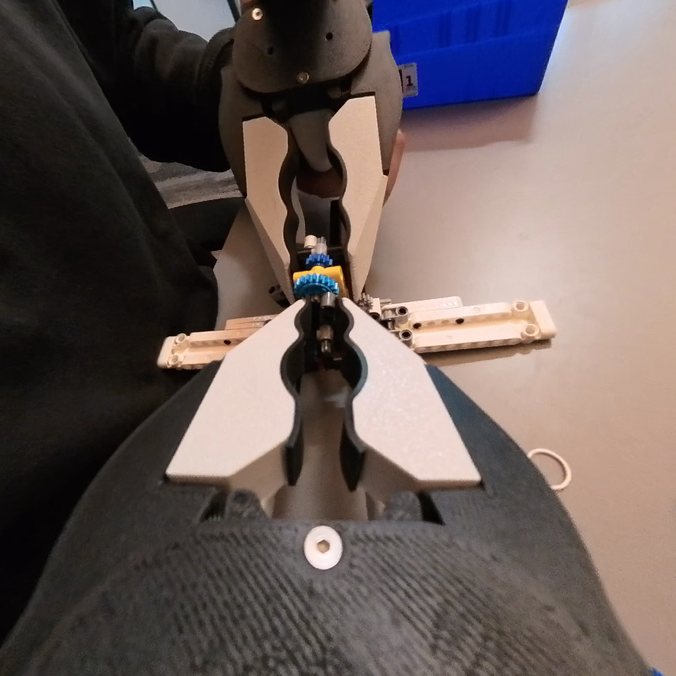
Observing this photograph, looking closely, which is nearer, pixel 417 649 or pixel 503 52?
pixel 417 649

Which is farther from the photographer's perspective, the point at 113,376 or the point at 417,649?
the point at 113,376

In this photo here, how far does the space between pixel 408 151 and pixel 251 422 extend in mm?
322

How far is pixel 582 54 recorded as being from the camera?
32.5cm

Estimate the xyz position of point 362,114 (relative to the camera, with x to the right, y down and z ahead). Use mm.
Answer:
(12, -113, 156)

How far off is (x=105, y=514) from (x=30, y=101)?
0.19 m

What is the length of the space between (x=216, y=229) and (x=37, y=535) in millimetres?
325

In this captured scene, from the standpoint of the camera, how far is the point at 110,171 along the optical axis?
0.18 meters

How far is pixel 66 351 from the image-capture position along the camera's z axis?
14.3 centimetres

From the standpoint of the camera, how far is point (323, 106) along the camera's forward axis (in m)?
0.17

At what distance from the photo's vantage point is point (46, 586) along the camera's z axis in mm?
48

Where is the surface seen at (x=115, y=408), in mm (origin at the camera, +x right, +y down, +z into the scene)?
(-114, 36, 159)

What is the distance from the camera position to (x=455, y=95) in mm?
324

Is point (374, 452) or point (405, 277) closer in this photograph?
point (374, 452)

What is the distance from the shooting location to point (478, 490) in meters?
0.06

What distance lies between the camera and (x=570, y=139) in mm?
261

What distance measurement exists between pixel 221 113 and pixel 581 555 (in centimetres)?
21.7

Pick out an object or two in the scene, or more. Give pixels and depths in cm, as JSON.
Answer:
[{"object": "blue bin", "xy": [478, 24], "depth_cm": 27.0}]
